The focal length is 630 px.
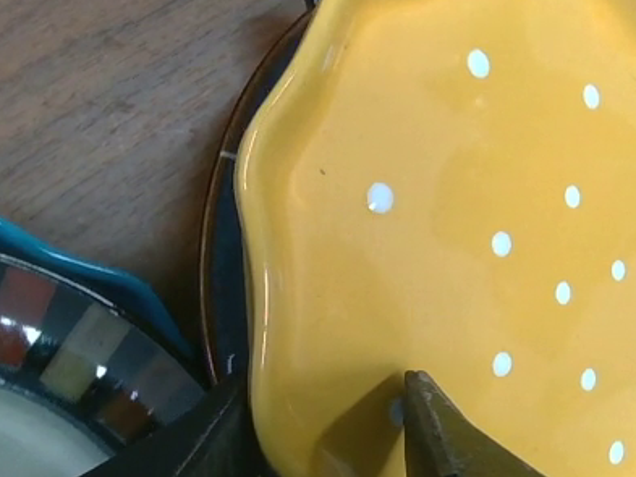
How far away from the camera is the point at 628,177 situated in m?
0.19

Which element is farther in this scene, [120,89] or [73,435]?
[120,89]

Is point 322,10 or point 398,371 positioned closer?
point 322,10

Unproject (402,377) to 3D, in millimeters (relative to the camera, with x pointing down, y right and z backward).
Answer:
(33, 20, -149)

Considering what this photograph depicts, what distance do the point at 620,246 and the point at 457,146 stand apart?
68 millimetres

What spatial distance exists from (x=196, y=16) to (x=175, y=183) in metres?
0.06

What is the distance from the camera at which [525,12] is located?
17.2 cm

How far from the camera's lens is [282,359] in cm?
12.9

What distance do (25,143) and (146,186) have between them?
0.04 meters

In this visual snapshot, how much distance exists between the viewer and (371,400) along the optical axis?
14.4 cm

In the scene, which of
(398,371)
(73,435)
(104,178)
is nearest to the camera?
(398,371)

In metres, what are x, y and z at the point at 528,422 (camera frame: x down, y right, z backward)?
(0.051, 0.058, -0.167)

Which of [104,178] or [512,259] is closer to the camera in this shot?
[512,259]

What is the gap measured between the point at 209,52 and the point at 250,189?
0.12 m

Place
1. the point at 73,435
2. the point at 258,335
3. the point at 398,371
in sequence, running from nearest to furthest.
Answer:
the point at 258,335 → the point at 398,371 → the point at 73,435

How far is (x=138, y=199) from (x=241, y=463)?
0.420 feet

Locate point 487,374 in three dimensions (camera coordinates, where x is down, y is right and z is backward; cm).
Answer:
(3.6, 4.5, -16.1)

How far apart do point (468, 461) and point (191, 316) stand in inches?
5.99

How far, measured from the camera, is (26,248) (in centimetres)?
18.4

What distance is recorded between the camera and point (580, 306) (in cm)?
17.8

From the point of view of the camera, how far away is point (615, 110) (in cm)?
18.9

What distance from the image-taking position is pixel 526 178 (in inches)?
6.71

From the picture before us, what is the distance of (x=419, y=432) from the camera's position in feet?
0.34
